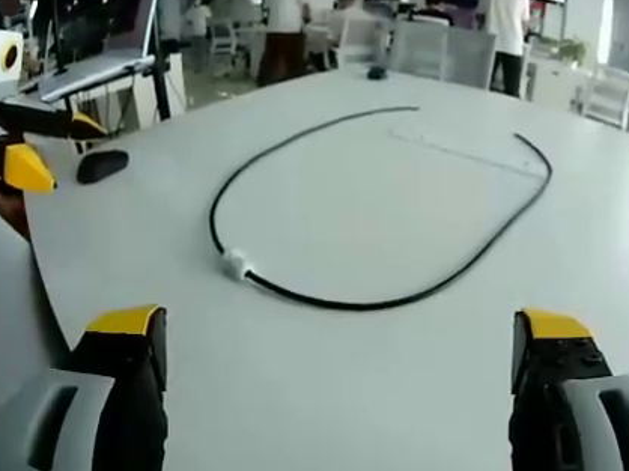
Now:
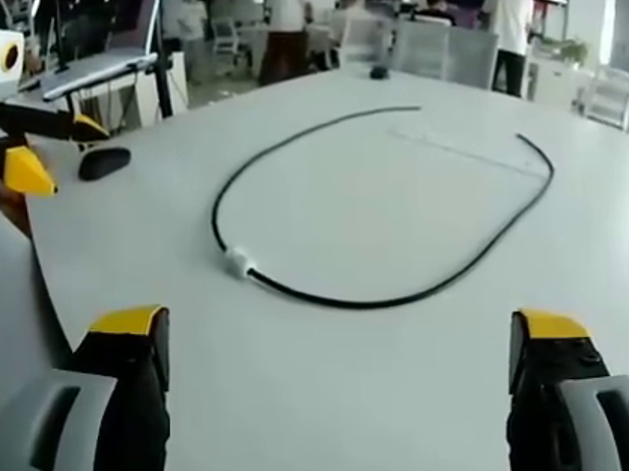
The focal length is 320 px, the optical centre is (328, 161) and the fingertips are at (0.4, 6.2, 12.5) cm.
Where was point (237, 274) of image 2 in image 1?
[235, 276]
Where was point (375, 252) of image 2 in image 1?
[368, 254]
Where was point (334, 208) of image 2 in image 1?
[329, 210]
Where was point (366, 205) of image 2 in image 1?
[361, 207]
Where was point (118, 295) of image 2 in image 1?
[115, 296]
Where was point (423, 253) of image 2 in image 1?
[417, 255]
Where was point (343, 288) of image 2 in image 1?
[341, 289]
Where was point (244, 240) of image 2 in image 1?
[242, 242]
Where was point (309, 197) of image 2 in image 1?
[304, 199]
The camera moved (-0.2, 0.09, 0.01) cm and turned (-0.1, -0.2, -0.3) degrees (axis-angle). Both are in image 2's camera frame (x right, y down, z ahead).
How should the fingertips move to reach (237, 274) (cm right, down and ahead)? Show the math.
In image 1: (235, 276)
Lens distortion: small
Without the rotation = (235, 276) rotated by (0.1, 0.2, 0.3) degrees = (236, 275)
Disparity in x = 236 - 237 = -1 px, too small to triangulate
Estimated depth: about 27.1 cm
Right of the camera: about -8.3 cm
Down from the camera: about 10.3 cm
From the fingertips = (right, down, depth) - fingertips = (-8.3, 10.3, 27.1) - (0.4, 6.2, 12.5) = (-8.7, 4.1, 14.6) cm
Is that point where the fingertips would close? no
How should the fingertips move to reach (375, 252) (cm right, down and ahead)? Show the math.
In image 1: (368, 254)
Lens distortion: small
Without the rotation = (368, 254) rotated by (0.1, 0.2, 0.3) degrees = (369, 254)
Disparity in x = 369 - 375 = -6 px, too small to triangulate
Estimated depth: about 30.3 cm
Right of the camera: about 4.6 cm
Down from the camera: about 8.9 cm
From the fingertips = (right, down, depth) - fingertips = (4.6, 8.9, 30.3) - (0.4, 6.2, 12.5) = (4.2, 2.7, 17.8) cm
Is that point where the fingertips would close? no
